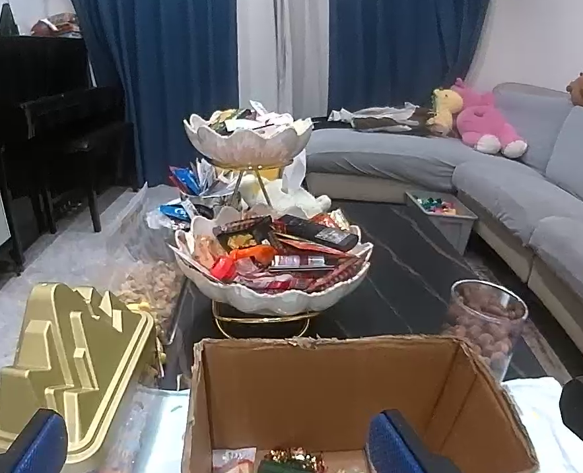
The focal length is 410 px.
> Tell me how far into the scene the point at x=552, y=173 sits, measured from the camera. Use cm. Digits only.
181.6
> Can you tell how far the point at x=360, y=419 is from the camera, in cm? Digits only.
35.8
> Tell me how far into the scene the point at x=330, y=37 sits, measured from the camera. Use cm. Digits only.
244.4
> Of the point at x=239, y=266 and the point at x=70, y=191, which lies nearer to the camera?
point at x=239, y=266
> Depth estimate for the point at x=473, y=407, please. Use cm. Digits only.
30.3
